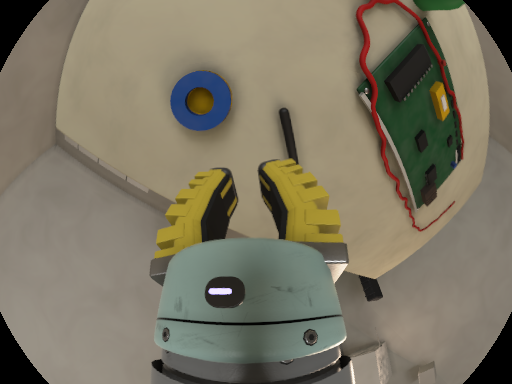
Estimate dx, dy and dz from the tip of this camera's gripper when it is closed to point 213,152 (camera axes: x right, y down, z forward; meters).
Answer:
(-0.076, -0.076, 0.198)

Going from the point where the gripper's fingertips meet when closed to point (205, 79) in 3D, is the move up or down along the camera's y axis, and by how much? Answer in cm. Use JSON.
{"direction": "up", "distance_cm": 16.7}

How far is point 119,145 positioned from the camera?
283 mm

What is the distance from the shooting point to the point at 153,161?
0.317 m

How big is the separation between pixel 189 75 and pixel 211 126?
93 millimetres

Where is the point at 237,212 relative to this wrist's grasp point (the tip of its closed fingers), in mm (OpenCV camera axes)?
(-40, 52, 302)

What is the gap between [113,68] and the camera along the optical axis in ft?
0.589

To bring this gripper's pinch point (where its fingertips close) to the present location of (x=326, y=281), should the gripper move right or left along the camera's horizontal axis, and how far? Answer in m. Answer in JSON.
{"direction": "right", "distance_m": 0.027}

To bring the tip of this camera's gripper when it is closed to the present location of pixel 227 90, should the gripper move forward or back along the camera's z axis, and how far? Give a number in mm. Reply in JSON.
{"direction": "forward", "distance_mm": 104}

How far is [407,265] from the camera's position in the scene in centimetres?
141.9

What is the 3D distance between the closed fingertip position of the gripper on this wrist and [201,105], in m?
0.210

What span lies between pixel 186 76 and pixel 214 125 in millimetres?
95

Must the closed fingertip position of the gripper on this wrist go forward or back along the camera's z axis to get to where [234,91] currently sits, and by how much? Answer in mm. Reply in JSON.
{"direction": "forward", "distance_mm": 129}

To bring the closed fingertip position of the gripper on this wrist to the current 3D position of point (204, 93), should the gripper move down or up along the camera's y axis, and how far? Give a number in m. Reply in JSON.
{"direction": "up", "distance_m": 0.159}

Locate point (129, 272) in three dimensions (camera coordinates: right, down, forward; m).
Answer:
(-0.904, 0.575, 0.884)

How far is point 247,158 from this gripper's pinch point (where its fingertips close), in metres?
0.221

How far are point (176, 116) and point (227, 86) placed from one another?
96 mm

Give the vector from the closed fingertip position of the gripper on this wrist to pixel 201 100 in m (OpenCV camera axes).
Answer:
(-0.084, -0.149, 0.124)

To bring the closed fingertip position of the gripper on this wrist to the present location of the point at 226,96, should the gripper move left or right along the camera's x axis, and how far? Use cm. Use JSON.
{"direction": "left", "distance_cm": 3.9}

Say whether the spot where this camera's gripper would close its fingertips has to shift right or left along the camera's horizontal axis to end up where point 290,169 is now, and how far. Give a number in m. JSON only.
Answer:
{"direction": "right", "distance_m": 0.027}
